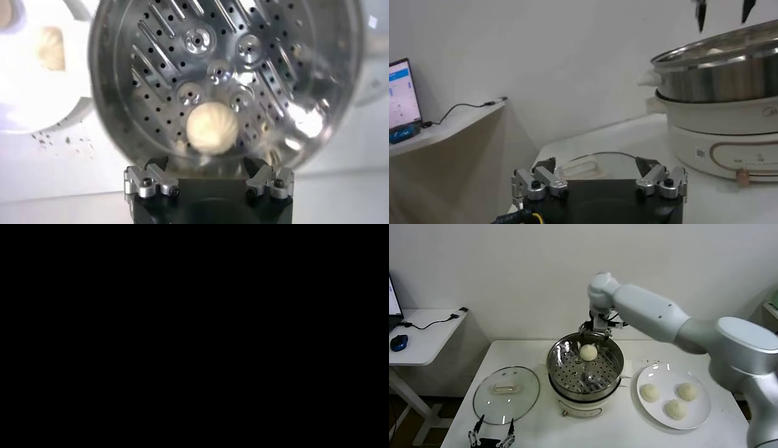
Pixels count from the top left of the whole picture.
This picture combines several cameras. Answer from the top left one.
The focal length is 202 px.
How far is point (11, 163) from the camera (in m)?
0.450
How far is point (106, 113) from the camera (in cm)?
22.1
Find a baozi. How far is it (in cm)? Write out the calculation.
Position in the image: (211, 126)
Edge pixels: (186, 128), (238, 128)
Size in pixels = 238 − 186 = 52 px
Real size ≈ 7.0 cm
Depth = focal length × real size / size in pixels = 202 × 7.0 / 52 = 27.2 cm
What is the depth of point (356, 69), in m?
0.229
